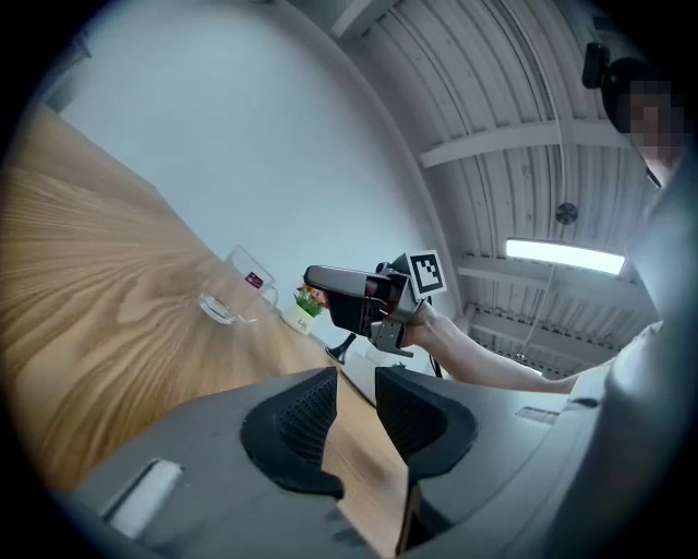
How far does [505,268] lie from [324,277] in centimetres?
271.2

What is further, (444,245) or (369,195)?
(444,245)

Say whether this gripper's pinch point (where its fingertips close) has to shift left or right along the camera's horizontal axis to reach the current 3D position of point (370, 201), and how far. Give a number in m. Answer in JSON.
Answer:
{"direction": "right", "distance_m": 0.155}

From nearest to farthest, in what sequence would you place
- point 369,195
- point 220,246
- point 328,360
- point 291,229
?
point 328,360, point 220,246, point 291,229, point 369,195

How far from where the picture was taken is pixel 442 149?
1.294 m

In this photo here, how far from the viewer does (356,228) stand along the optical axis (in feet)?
4.340

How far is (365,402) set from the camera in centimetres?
37.1

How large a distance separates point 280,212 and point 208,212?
1.450 ft

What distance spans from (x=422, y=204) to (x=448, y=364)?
198.8 centimetres

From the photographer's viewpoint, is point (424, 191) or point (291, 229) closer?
point (291, 229)

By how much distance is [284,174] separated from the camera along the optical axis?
938 mm

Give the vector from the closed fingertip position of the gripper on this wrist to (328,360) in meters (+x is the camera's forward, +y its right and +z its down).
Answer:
(0.419, -0.086, 0.222)

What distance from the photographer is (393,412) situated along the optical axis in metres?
0.082

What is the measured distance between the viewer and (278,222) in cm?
98.6

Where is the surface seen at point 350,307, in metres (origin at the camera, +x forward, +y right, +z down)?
(0.224, -0.001, 0.037)

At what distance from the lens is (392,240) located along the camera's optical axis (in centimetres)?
157.2

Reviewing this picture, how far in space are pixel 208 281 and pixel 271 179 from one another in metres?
0.935

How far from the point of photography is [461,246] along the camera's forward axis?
2.291 metres

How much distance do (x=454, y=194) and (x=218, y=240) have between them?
8.202 ft

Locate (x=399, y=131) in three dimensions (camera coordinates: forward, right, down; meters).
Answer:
(1.312, 0.492, -1.529)

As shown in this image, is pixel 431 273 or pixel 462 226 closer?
pixel 431 273

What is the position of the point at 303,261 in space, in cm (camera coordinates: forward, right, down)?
(112.3, -33.6, -13.4)

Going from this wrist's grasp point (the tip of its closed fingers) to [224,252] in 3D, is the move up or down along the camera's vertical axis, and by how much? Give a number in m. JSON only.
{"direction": "up", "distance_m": 0.218}

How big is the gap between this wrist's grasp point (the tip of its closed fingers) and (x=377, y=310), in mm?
108

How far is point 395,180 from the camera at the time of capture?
4.852 feet

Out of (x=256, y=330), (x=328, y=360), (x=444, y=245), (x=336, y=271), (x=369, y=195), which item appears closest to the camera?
(x=336, y=271)

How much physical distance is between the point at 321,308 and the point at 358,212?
3.223ft
